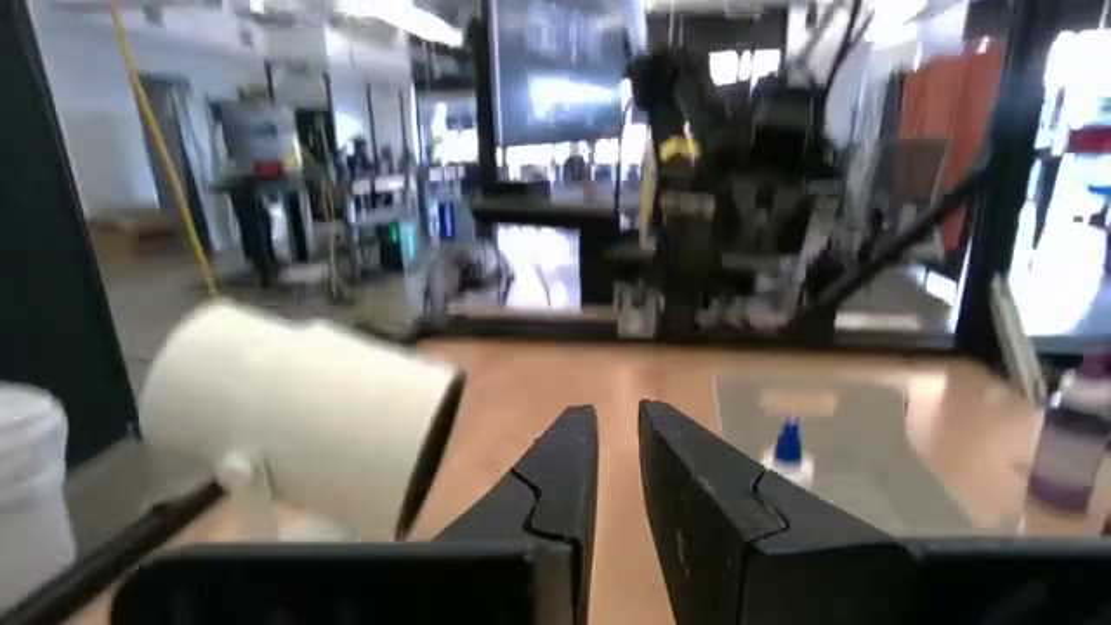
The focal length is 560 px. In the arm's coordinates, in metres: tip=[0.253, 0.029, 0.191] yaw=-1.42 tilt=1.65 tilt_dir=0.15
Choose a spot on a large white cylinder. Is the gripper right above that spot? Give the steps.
Large white cylinder: at (297, 417)
Spot straight below the gripper: below the picture
Error right in the picture ≈ -0.149 m
Error up in the picture ≈ 0.168 m
Picture right, in the arm's axes = (cos(yaw), sin(yaw)) = (cos(-1.42), sin(-1.42)) = (0.150, -0.989)
Picture up, in the arm's axes = (-sin(yaw), cos(yaw)) = (0.989, 0.150)
Move = error right × picture right + error up × picture up = -0.149 × (0.150, -0.989) + 0.168 × (0.989, 0.150) = (0.144, 0.173) m
New position = tip + move = (0.253, 0.029) + (0.144, 0.173) = (0.397, 0.202) m
Distance to move = √(0.144² + 0.173²) = 0.225 m
Lined up (within 0.02 m)? 0.225 ≥ 0.02, so no
